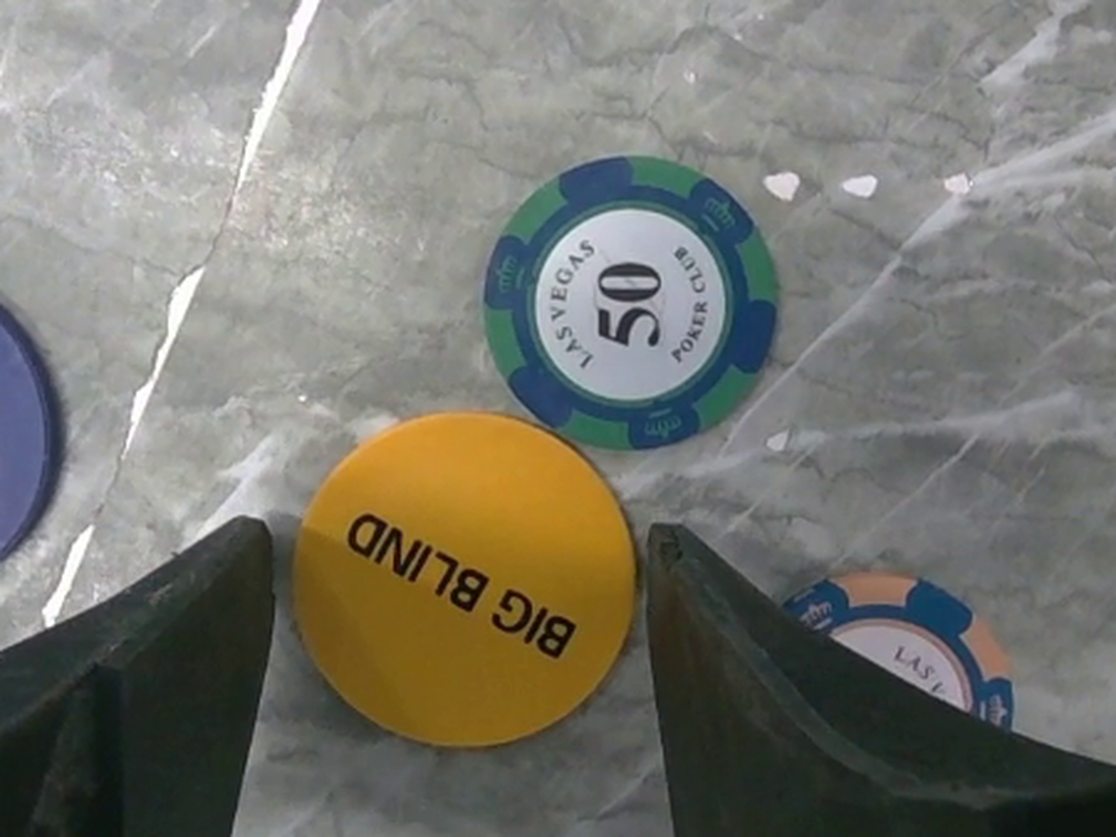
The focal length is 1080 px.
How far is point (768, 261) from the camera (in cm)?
14.7
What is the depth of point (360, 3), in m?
0.15
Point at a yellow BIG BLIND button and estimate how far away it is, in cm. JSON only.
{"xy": [466, 563], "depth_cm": 14.9}
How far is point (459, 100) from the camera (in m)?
0.15
